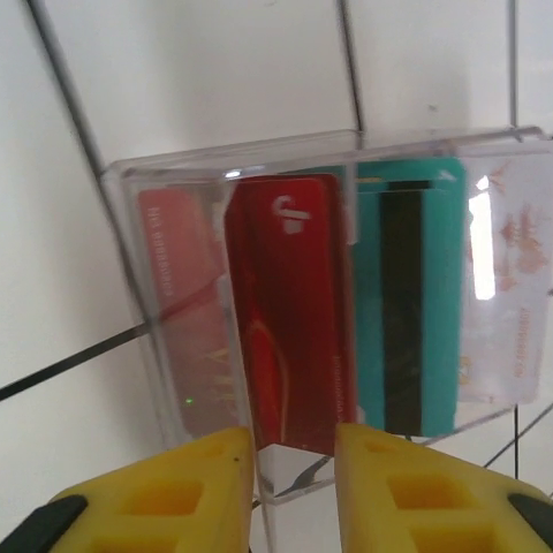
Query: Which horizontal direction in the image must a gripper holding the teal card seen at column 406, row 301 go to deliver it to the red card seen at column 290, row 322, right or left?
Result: left
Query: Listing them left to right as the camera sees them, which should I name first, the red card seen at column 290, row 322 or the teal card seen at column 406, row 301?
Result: the red card
